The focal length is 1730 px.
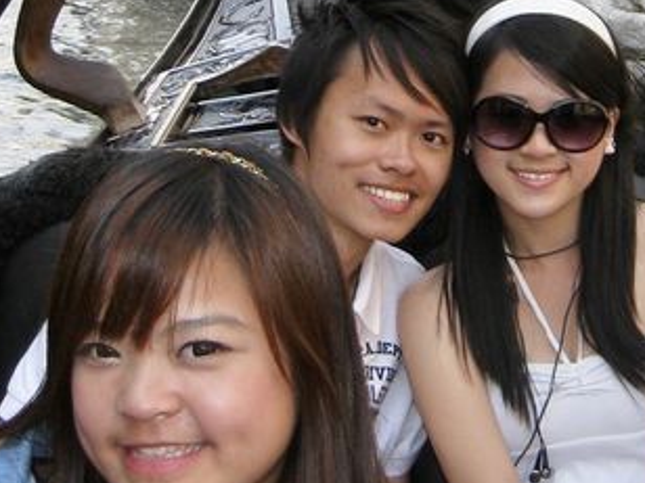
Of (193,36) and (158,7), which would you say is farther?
(158,7)

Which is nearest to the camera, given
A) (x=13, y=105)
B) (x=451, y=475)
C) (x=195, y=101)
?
(x=451, y=475)

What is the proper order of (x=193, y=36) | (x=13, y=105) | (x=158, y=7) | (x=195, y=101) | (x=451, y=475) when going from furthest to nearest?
(x=158, y=7) → (x=13, y=105) → (x=193, y=36) → (x=195, y=101) → (x=451, y=475)

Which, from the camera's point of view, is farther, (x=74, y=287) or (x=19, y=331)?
(x=19, y=331)

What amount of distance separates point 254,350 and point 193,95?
4.58 feet

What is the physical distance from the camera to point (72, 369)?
0.95 m

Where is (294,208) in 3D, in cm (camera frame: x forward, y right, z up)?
(96, -2, 2)

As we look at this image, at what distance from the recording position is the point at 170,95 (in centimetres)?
243

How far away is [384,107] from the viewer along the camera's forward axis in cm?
146

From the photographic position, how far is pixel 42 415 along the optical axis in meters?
0.99

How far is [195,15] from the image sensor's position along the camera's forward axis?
9.99 ft

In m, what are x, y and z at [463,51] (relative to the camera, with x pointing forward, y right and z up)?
(1.47, 0.12, 0.16)

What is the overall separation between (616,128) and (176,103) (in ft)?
3.11

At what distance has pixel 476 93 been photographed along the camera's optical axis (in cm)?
143

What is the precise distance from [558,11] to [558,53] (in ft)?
0.14

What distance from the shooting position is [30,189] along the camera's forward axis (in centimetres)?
144

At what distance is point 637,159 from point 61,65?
3.12ft

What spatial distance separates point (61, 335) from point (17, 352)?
1.75 feet

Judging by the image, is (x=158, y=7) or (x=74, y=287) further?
(x=158, y=7)

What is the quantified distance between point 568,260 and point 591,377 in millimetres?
111

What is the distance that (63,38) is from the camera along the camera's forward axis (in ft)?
21.6

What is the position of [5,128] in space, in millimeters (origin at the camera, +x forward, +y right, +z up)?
(4710, -850, 304)

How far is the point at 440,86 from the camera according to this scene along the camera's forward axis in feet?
4.74
